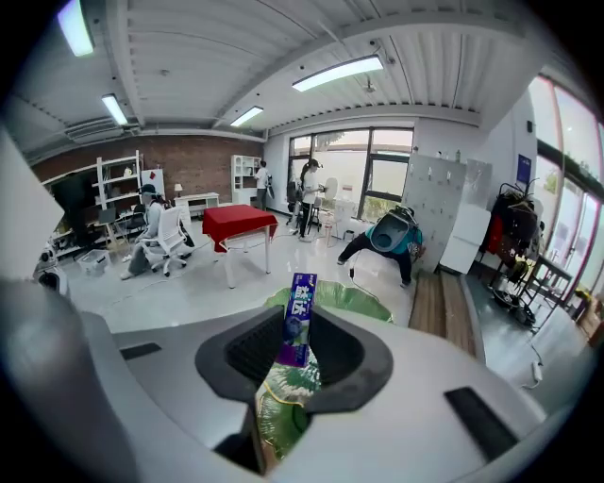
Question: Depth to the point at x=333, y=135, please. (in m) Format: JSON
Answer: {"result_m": 3.23}

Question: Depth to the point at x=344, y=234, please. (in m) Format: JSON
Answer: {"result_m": 3.08}

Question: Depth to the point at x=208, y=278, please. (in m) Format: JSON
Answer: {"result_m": 1.60}

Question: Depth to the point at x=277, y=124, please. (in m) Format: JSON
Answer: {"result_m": 3.80}

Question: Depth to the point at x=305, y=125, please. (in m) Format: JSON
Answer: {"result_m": 3.29}

